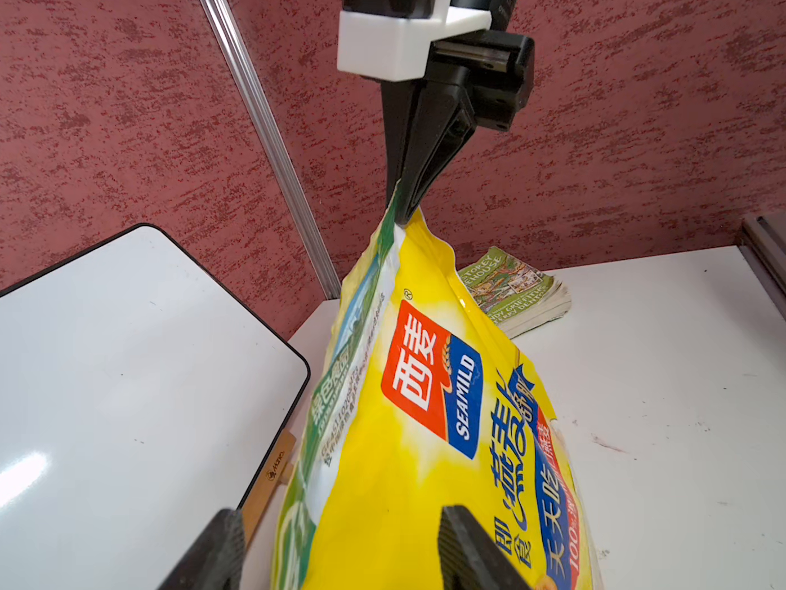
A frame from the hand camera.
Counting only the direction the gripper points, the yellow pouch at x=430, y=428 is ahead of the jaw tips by 7.1 centimetres.
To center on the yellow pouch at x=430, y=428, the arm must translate right.
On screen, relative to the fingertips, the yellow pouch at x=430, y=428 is higher.
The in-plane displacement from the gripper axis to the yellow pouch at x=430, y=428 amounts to 4.1 centimetres right and 3.7 centimetres down.
